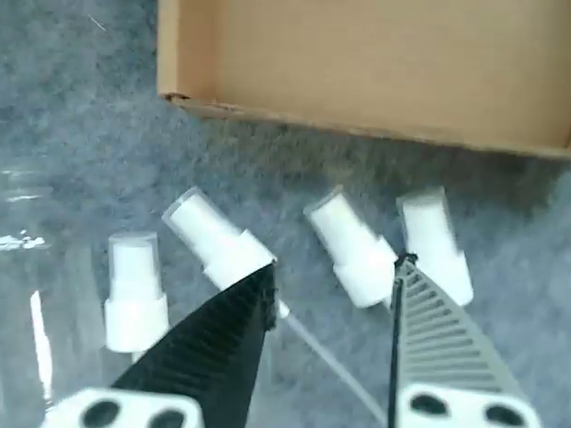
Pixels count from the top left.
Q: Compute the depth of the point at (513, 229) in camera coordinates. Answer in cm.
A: 16.3 cm.
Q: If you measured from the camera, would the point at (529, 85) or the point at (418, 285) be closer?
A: The point at (418, 285).
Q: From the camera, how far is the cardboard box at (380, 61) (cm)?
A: 15.3 cm.
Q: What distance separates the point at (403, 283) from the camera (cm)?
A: 11.8 cm.
